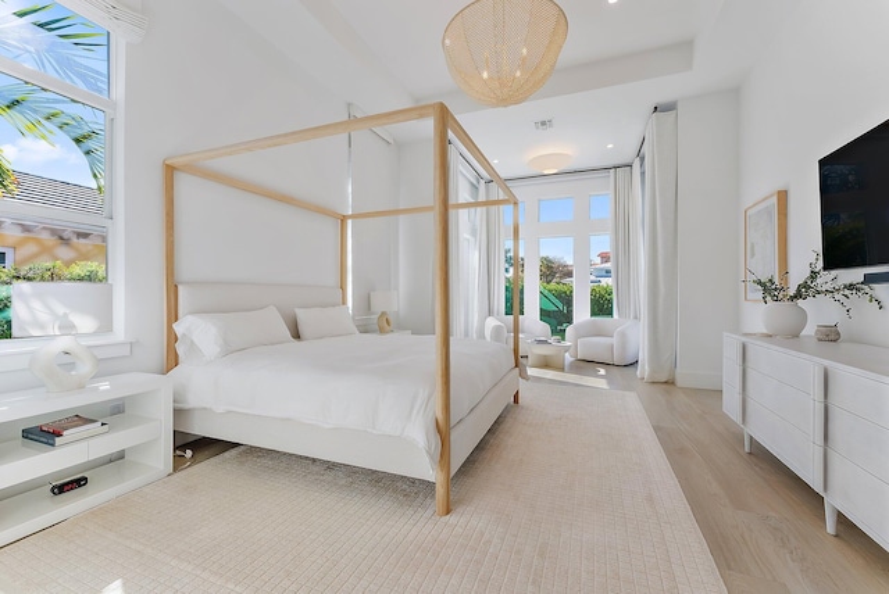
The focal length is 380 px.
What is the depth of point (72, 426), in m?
1.79
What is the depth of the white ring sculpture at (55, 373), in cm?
178.9
